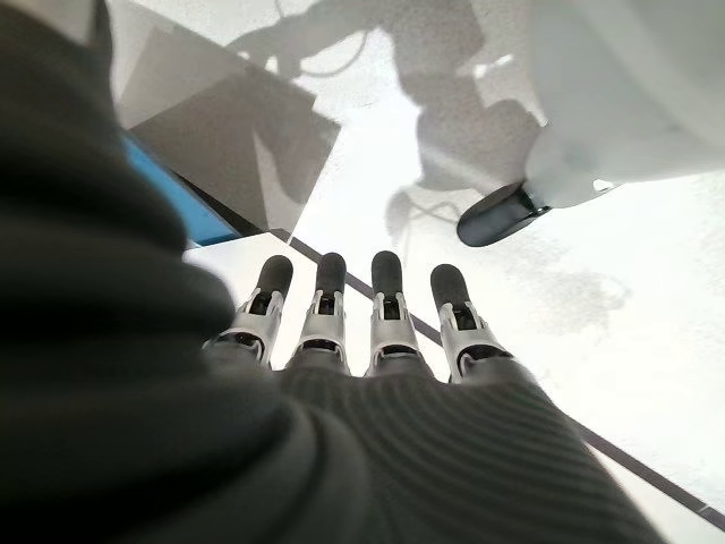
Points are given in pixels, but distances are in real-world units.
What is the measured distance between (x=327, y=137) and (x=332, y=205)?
0.373 ft

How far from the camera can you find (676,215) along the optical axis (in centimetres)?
40.8

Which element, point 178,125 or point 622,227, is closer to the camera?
point 622,227

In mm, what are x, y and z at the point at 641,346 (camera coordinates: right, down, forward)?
(428, 100, 459)

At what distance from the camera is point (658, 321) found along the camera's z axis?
444 mm

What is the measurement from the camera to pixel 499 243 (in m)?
0.501

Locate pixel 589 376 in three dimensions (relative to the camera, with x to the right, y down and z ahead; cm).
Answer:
(38.1, 15.2, 49.6)

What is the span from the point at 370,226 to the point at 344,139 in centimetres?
14.9

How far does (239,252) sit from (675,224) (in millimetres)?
563

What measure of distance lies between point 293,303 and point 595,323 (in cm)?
42.9

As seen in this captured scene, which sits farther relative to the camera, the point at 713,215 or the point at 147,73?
the point at 147,73

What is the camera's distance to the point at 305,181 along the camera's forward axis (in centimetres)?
61.2

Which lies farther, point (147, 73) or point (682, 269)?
point (147, 73)

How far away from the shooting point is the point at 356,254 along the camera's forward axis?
0.600 meters

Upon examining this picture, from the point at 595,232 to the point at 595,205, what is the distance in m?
0.036

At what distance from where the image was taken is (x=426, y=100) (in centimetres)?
48.4

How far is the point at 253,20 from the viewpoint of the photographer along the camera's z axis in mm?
565

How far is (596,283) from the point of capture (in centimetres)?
46.3

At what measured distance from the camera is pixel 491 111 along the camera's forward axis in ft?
1.485

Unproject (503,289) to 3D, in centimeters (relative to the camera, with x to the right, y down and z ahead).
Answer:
(26.2, 2.3, 51.6)

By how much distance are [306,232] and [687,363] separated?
59.8 centimetres
